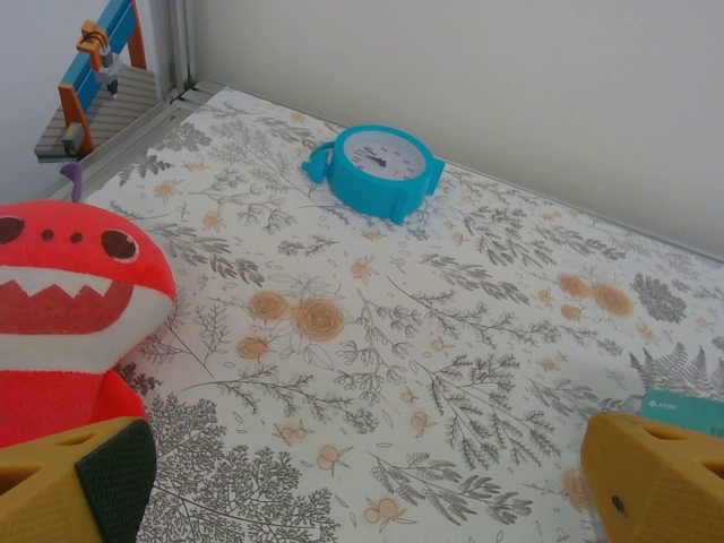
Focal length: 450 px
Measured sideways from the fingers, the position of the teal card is 0.213 metres right.
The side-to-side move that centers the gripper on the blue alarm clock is 0.017 metres right.
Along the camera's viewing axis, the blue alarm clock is 0.451 metres out.
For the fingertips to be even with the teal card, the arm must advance 0.150 metres.
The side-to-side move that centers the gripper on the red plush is 0.148 metres left.
